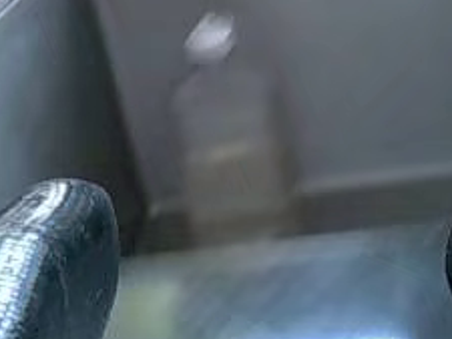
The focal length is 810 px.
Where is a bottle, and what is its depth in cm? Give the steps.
Location: (238, 185)
Edges: (179, 134), (280, 120)
Span in pixels = sqrt((280 - 179)^2 + (134 - 120)^2) = 102 px
Actual span ≈ 6.9 cm
Distance from the camera = focal length * actual span / span in pixels = 810 * 6.9 / 102 = 54.8 cm
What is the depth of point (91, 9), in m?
0.555
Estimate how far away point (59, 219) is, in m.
0.082
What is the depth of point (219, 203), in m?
0.549
